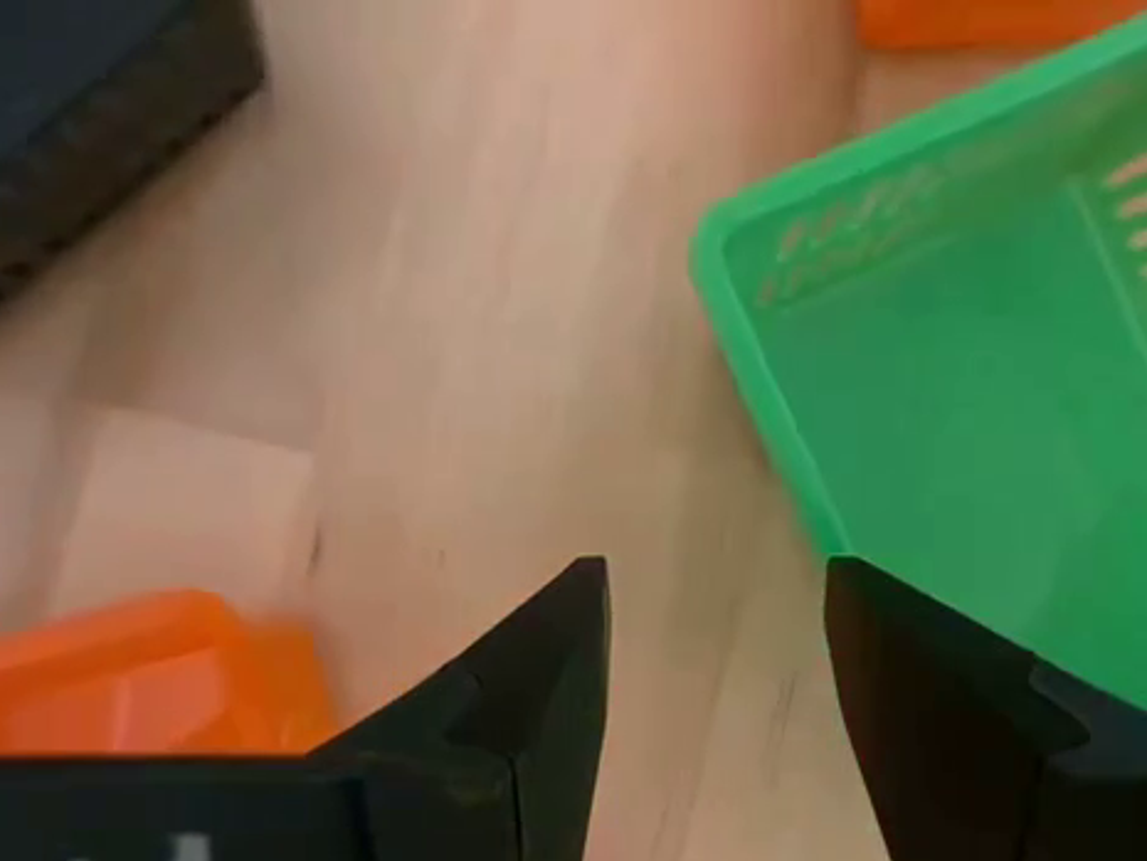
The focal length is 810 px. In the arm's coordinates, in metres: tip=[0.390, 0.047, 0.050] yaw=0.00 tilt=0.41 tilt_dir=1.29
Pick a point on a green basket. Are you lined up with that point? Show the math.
Green basket: pixel (1106, 423)
Going straight down, the gripper lands at: (674, 548)
Error right in the picture ≈ 0.096 m
Error up in the picture ≈ 0.026 m
Picture right, in the arm's axes = (cos(yaw), sin(yaw)) = (cos(0.00), sin(0.00)) = (1.000, 0.000)
Picture up, in the arm's axes = (-sin(yaw), cos(yaw)) = (0.000, 1.000)
Move = error right * picture right + error up * picture up = 0.096 * (1.000, 0.000) + 0.026 * (0.000, 1.000) = (0.096, 0.026) m
Goal = tip + move = (0.390, 0.047) + (0.096, 0.026) = (0.486, 0.073) m
Length of the move = sqrt(0.096^2 + 0.026^2) = 0.099 m
Lined up (within 0.02 m)? 0.099 >= 0.02, so no
